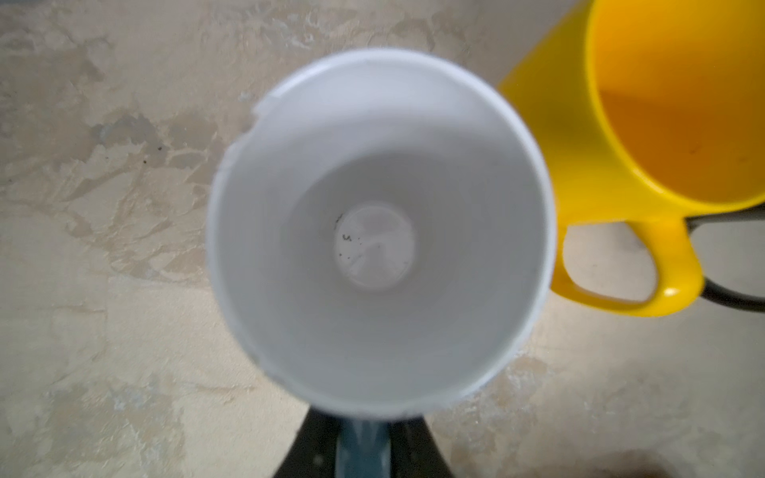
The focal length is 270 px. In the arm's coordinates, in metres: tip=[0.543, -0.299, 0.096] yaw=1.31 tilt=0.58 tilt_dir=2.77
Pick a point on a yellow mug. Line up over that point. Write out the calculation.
Yellow mug: pixel (649, 83)
Going straight down, the gripper lands at: (365, 385)
Offset right in the image: about 0.122 m
Offset up in the image: about 0.110 m
Image right, in the arm's axes = (cos(yaw), sin(yaw)) = (cos(1.31), sin(1.31)) = (0.258, 0.966)
Image up, in the arm's axes = (-sin(yaw), cos(yaw)) = (-0.966, 0.258)
Move = offset right * image right + offset up * image up = 0.122 * (0.258, 0.966) + 0.110 * (-0.966, 0.258) = (-0.075, 0.146) m
Goal = tip + move = (0.543, -0.299) + (-0.075, 0.146) = (0.468, -0.153) m
Length of the move = sqrt((-0.075)^2 + 0.146^2) = 0.164 m
Lined up already (within 0.02 m)? 0.164 >= 0.02, so no
